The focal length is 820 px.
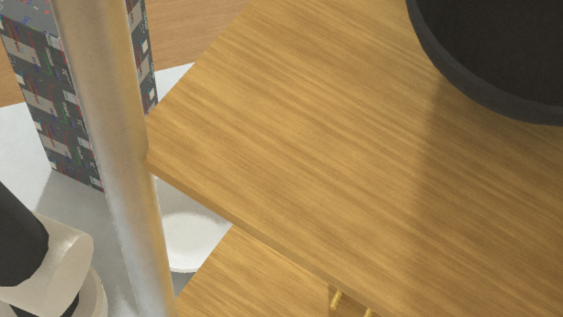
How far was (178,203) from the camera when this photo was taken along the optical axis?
689mm

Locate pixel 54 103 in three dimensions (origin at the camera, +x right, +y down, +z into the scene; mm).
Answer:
(-161, -39, 594)

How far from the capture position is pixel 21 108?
2.398ft

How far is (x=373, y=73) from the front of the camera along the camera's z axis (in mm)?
308

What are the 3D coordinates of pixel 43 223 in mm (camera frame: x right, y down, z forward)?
(-152, 42, 533)

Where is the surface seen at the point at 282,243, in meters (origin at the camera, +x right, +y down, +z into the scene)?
(0.000, 0.028, 0.272)

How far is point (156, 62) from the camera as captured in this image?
6.153 feet

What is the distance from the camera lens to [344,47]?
0.313 metres

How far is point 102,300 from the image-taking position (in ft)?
2.019

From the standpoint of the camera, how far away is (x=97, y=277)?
623mm

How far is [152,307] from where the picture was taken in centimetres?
40.2

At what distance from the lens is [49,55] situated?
0.539 meters
